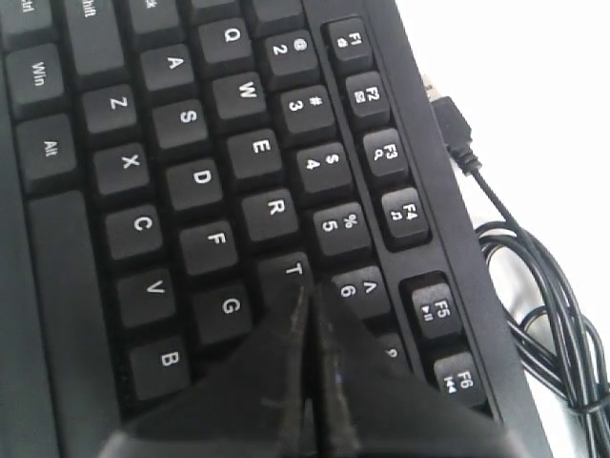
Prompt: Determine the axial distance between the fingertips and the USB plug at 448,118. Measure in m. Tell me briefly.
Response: 0.059 m.

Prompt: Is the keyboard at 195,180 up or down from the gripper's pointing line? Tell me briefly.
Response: It's up in the gripper's frame.

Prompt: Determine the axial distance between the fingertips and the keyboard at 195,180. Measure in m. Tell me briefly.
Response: 0.029 m.

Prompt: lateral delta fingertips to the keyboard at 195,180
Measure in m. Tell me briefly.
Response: Probably 0.032 m to the left.

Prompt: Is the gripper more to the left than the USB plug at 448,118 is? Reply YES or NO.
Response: YES

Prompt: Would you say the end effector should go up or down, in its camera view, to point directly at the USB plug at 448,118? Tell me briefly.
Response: The gripper should go up.

